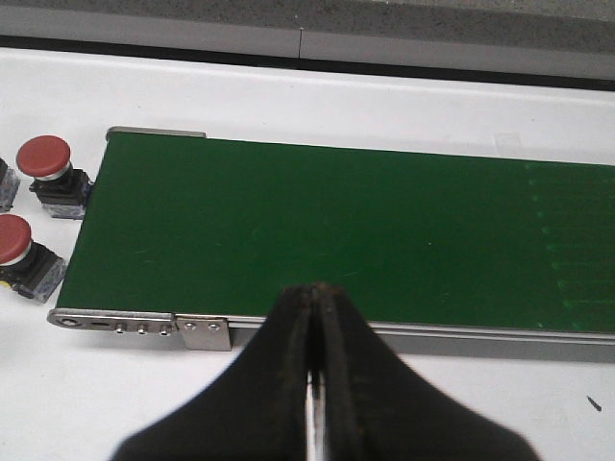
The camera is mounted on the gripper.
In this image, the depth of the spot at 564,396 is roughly 0.371 m.
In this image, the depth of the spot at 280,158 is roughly 0.382 m.
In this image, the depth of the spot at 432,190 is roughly 0.378 m.
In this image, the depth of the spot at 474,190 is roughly 0.381 m.
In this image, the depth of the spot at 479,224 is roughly 0.365 m.
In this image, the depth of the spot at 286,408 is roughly 0.062 m.
